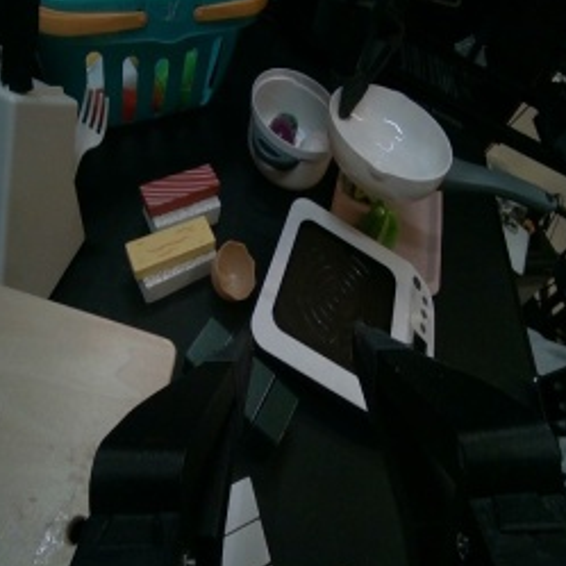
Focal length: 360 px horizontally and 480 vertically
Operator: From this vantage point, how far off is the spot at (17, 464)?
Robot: About 0.151 m from the camera.
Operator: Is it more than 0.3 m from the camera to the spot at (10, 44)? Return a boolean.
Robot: False
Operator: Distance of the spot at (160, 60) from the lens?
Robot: I'd say 0.352 m.
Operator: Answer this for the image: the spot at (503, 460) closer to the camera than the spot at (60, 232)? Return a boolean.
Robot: True
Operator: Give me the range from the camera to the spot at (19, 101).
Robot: Estimated at 0.207 m.
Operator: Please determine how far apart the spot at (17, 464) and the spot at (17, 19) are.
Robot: I get 0.177 m.
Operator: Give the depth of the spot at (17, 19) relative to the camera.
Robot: The camera is 0.197 m from the spot at (17, 19).
